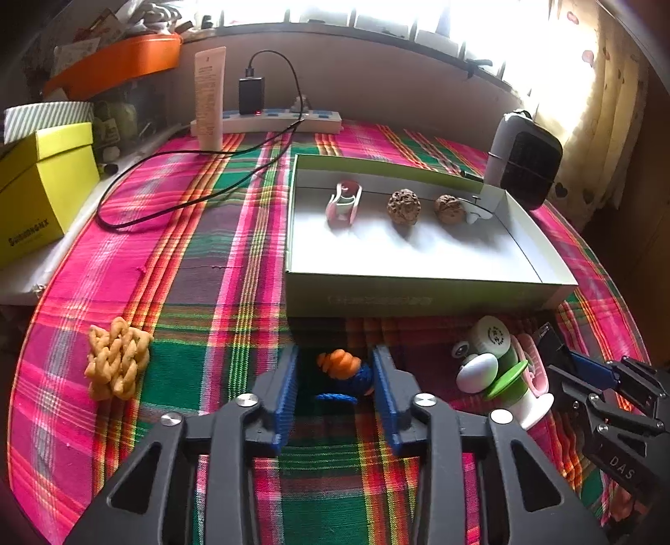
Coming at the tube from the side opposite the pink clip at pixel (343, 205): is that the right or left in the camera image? left
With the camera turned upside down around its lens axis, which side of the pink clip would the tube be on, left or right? right
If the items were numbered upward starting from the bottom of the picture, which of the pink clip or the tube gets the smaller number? the pink clip
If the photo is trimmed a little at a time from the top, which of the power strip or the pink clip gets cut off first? the power strip
